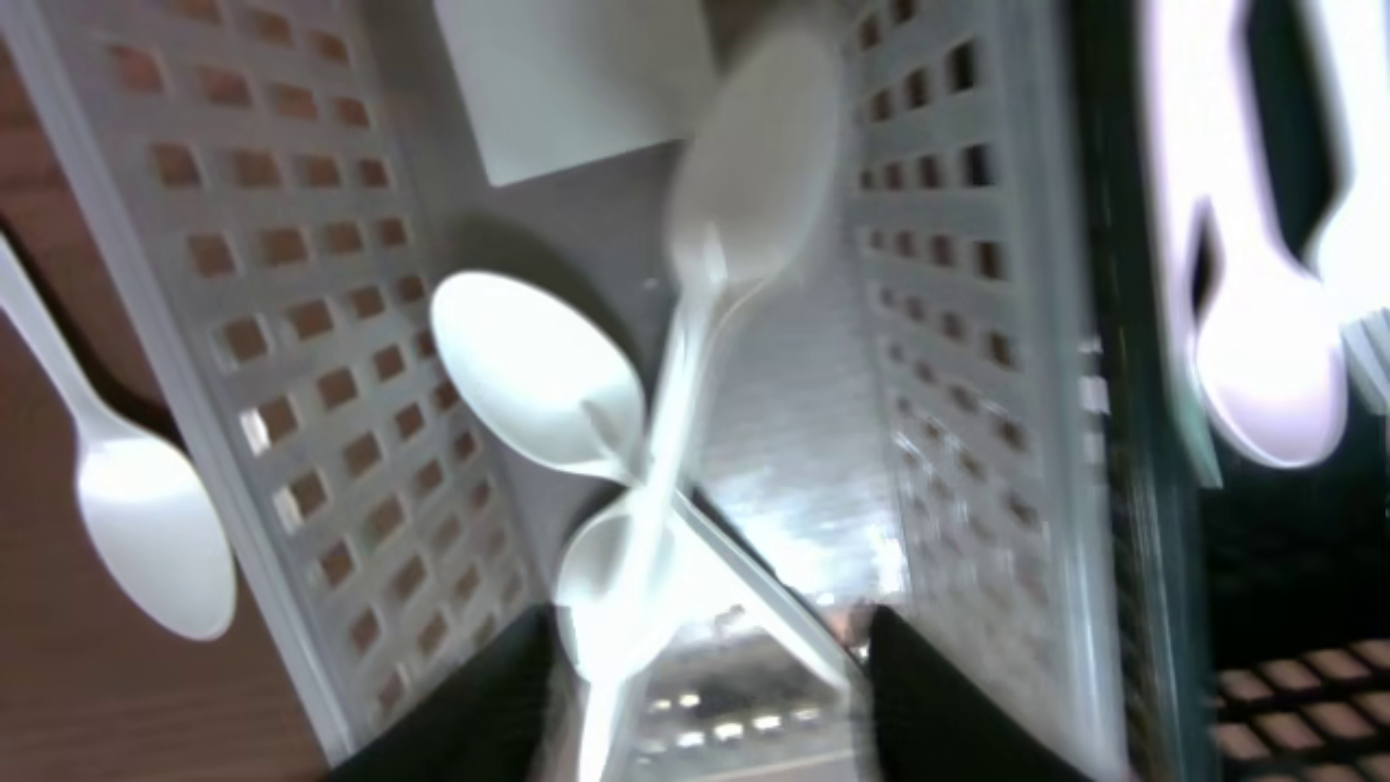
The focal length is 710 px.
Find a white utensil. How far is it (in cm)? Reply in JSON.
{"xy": [157, 535], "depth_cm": 18.9}
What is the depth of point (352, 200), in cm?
14.6
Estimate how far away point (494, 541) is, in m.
0.178
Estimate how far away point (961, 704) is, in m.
0.065
